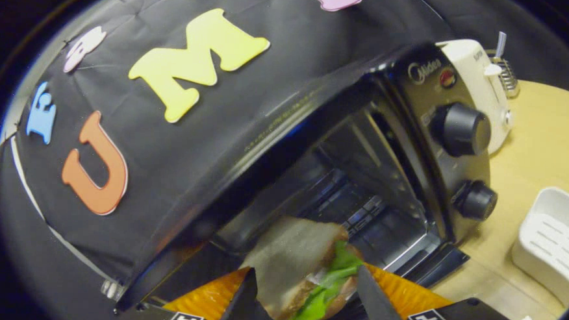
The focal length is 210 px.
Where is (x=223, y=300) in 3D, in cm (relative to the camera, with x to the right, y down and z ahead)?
(-3.5, 8.4, 8.4)

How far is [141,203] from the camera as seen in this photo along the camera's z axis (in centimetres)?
51.8

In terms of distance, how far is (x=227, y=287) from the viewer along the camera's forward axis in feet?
0.328

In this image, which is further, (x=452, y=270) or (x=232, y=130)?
(x=232, y=130)

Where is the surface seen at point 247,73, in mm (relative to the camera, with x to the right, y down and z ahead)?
(-102, -268, 509)

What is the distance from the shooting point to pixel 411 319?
0.049 metres

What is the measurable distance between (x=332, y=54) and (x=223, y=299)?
61.6 cm

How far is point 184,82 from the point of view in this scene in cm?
50.1

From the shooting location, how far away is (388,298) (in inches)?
2.88

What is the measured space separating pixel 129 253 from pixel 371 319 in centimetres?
82.3

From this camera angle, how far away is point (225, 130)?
52.5cm

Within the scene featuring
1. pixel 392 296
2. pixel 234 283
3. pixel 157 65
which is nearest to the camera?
pixel 392 296

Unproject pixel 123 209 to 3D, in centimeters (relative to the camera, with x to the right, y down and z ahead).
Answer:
(-53.1, 15.6, 50.8)

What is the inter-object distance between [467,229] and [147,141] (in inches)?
27.37

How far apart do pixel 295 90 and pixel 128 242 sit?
2.566ft

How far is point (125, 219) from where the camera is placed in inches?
20.16

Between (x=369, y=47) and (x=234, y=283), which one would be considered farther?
(x=369, y=47)

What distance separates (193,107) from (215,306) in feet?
1.787

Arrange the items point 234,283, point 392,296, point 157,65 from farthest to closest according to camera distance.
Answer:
point 157,65 → point 234,283 → point 392,296

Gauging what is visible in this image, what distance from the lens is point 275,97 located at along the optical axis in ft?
1.721

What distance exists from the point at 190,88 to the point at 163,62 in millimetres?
151

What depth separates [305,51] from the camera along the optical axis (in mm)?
499

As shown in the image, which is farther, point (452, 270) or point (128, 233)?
point (128, 233)
